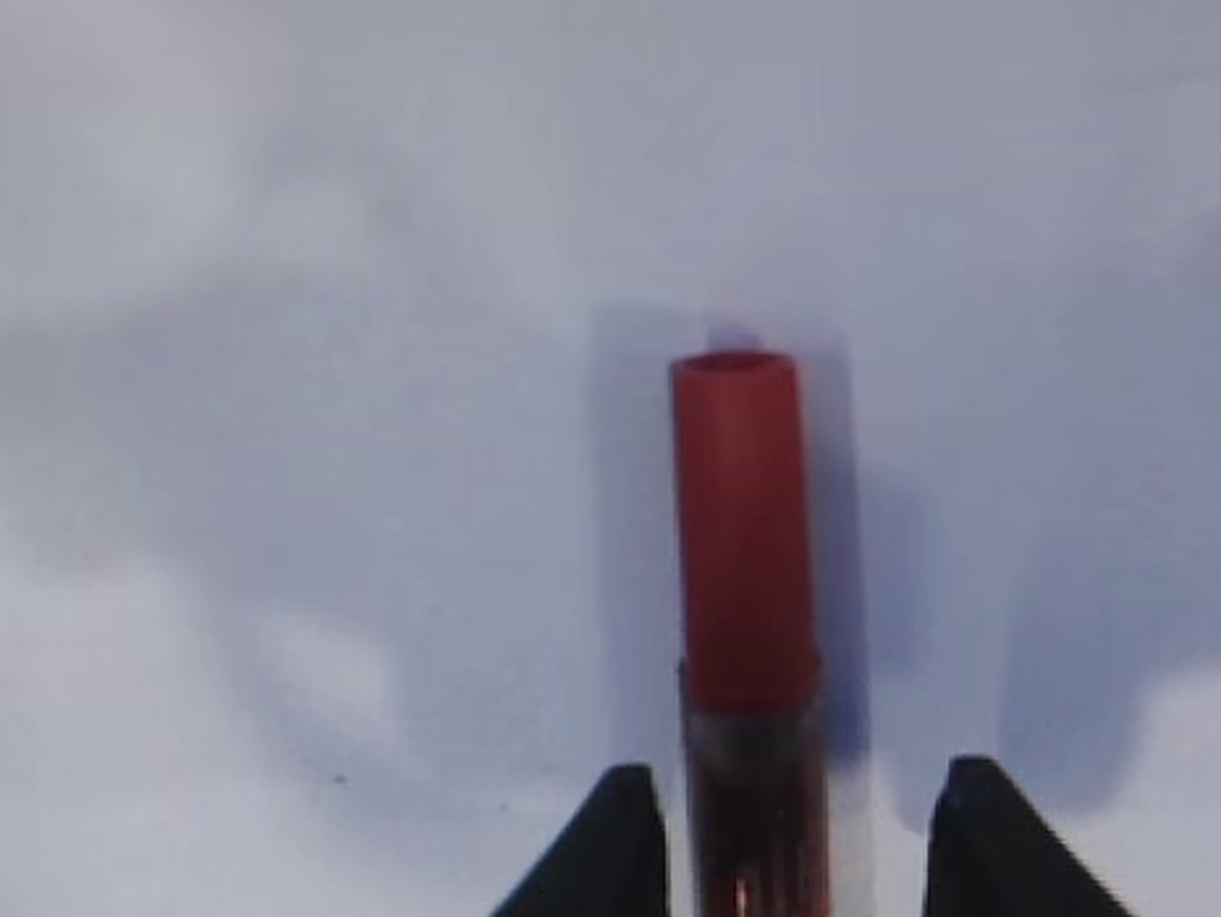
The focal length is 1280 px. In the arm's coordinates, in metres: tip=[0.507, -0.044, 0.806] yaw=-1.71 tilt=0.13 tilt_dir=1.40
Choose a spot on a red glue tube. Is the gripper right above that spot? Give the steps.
Red glue tube: pixel (748, 737)
Going straight down, the gripper lands at: (787, 799)
Gap right in the picture ≈ -0.004 m
Gap up in the picture ≈ 0.007 m
Picture right, in the arm's axes = (cos(yaw), sin(yaw)) = (cos(-1.71), sin(-1.71)) = (-0.139, -0.990)
Picture up, in the arm's axes = (-sin(yaw), cos(yaw)) = (0.990, -0.139)
Move = gap right × picture right + gap up × picture up = -0.004 × (-0.139, -0.990) + 0.007 × (0.990, -0.139) = (0.007, 0.003) m
Target = tip + move = (0.507, -0.044) + (0.007, 0.003) = (0.514, -0.041) m
Length of the move = √(0.007² + 0.003²) = 0.008 m
Lined up (within 0.02 m)? 0.008 < 0.02, so yes
